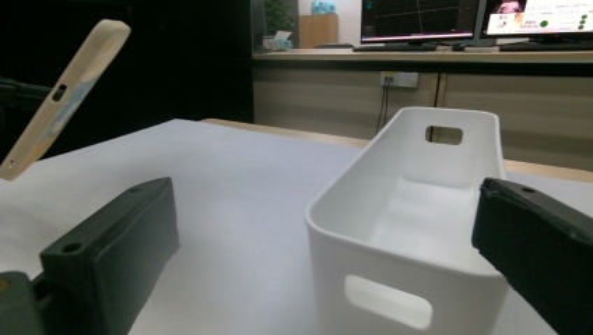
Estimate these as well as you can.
The scene depth at the surface at x=336, y=91 is 1.65 metres.
From the phone case at pixel x=63, y=98 to the surface at x=336, y=91 it is 1.50 metres.
When the white bin at pixel x=406, y=231 and the surface at x=523, y=20 are compared by camera distance, the farther is the surface at x=523, y=20.
When the phone case at pixel x=63, y=98 and the surface at x=266, y=112 are compared by camera distance, the farther is the surface at x=266, y=112.
The real-world distance between the surface at x=255, y=172 and the white bin at pixel x=406, y=231 is approximately 0.23 metres.
The surface at x=245, y=225 and the surface at x=474, y=90 are 1.39 metres apart.
In camera coordinates, the surface at x=255, y=172 has a depth of 0.44 metres.
